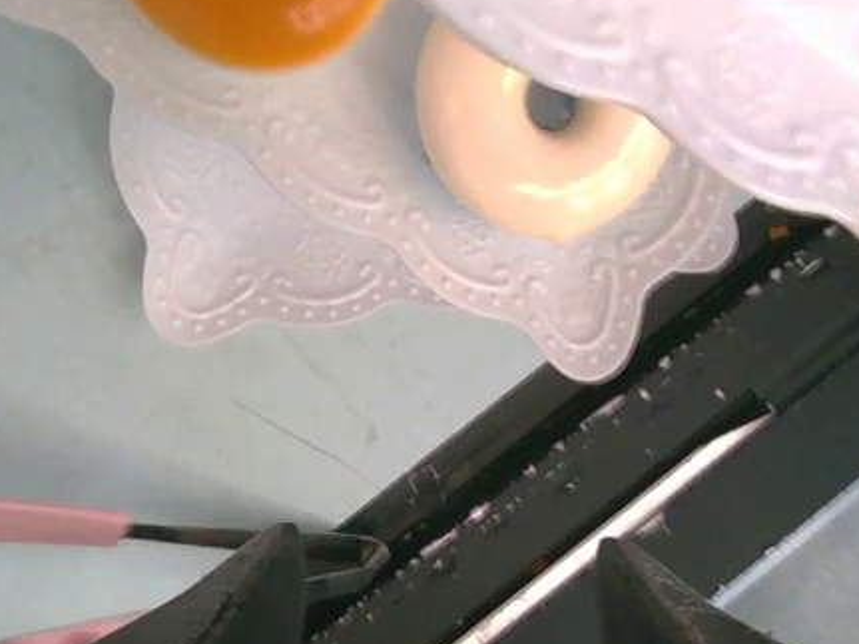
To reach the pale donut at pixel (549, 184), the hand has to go right.
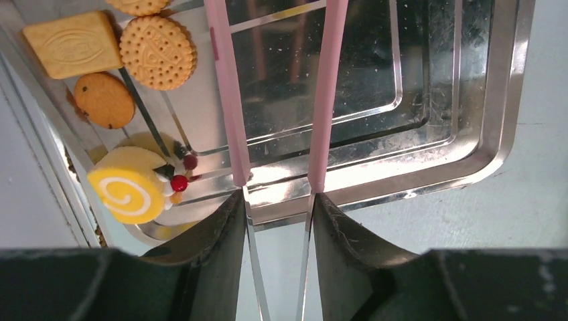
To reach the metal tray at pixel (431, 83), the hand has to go right.
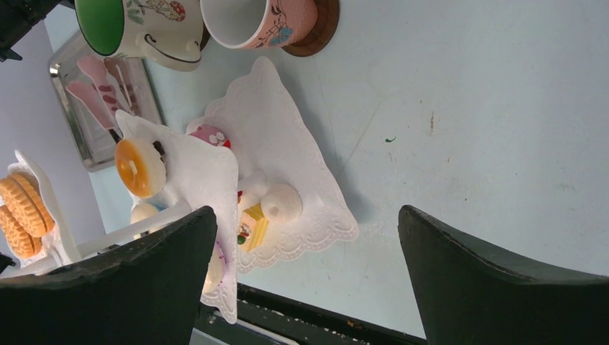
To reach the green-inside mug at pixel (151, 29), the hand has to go left.
